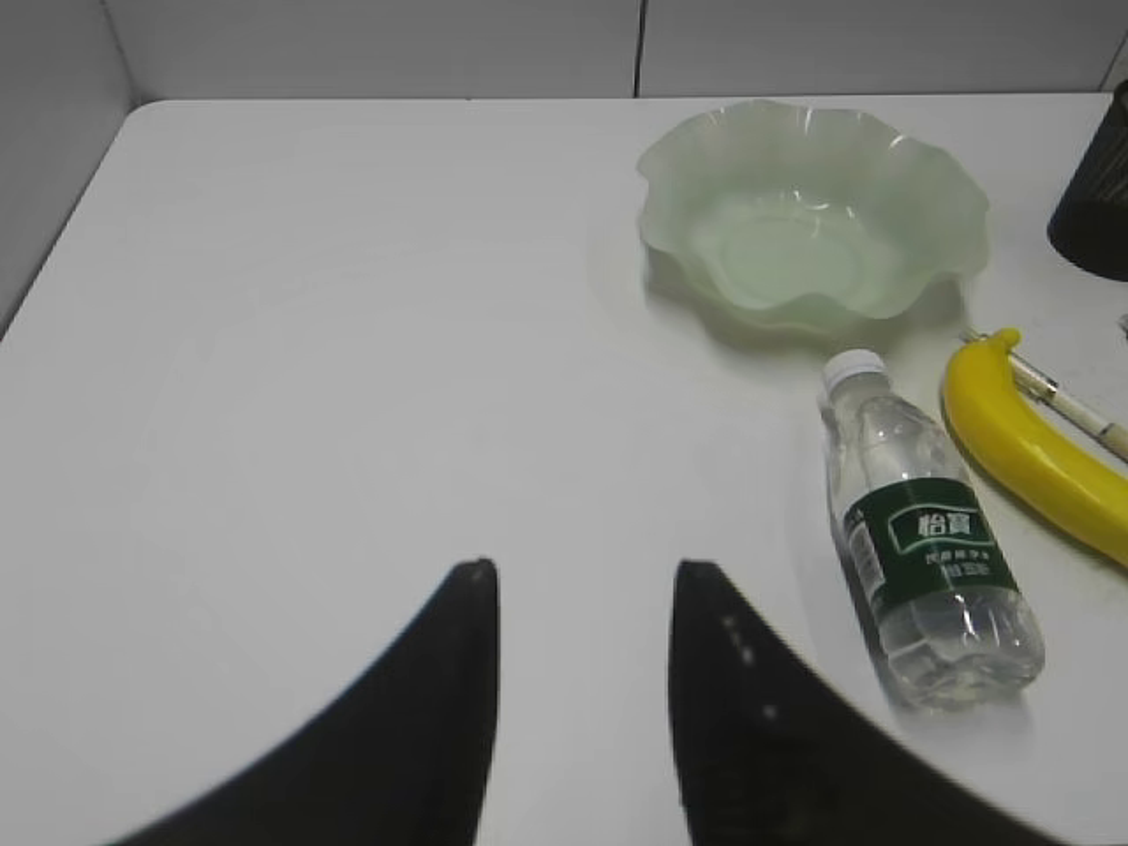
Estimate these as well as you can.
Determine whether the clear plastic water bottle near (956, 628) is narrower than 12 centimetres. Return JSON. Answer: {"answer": true}
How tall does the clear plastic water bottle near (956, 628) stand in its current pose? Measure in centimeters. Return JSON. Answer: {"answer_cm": 5.4}
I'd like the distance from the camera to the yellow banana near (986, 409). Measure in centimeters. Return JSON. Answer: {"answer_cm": 44.0}
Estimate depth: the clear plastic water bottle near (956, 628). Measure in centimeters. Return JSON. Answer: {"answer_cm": 32.8}
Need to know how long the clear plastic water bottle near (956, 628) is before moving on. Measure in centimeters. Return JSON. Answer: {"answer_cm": 17.4}
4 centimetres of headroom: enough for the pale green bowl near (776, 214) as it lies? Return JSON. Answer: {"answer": false}
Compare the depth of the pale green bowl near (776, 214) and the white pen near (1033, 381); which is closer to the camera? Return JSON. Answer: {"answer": "white pen"}
